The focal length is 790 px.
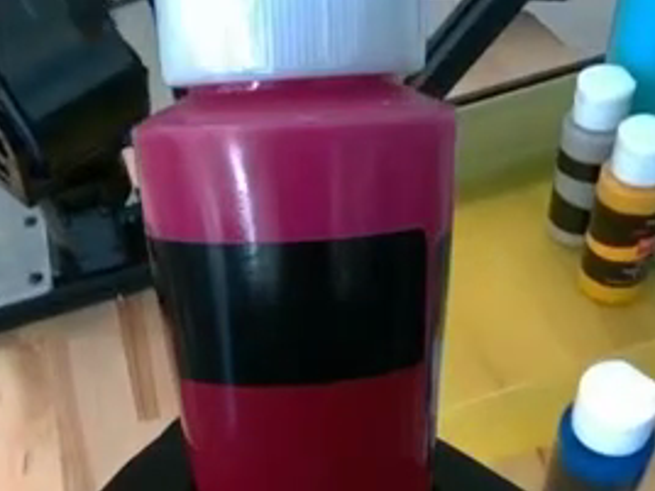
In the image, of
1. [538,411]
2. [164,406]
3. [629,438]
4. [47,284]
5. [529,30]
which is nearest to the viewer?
[629,438]

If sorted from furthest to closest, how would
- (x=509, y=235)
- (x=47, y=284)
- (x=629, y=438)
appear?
(x=509, y=235)
(x=47, y=284)
(x=629, y=438)

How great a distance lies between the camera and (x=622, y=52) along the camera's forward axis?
0.42m

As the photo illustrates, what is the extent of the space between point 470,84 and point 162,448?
0.53 metres

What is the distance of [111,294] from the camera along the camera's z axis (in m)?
0.46

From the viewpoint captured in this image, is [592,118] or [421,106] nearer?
[421,106]

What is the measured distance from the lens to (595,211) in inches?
16.20

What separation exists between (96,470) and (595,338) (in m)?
0.27

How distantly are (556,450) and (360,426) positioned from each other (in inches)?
10.07

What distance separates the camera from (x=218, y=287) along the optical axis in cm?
7.4

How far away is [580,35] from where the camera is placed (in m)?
0.67

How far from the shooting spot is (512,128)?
0.49m

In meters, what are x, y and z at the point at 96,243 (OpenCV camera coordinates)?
(-0.134, -0.001, 0.444)

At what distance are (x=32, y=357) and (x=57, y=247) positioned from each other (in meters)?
0.07

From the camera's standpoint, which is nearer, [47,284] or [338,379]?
[338,379]

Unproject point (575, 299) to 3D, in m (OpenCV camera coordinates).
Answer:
(0.131, 0.030, 0.444)

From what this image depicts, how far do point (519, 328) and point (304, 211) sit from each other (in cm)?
37.9

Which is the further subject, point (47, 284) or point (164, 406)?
point (47, 284)

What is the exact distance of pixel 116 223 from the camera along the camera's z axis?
0.45 metres

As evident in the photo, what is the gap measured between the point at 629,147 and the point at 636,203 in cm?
2.8

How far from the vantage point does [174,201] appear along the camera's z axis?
0.07 meters

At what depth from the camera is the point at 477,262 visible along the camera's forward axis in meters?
0.47

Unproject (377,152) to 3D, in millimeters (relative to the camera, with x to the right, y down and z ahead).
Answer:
(4, -8, 71)
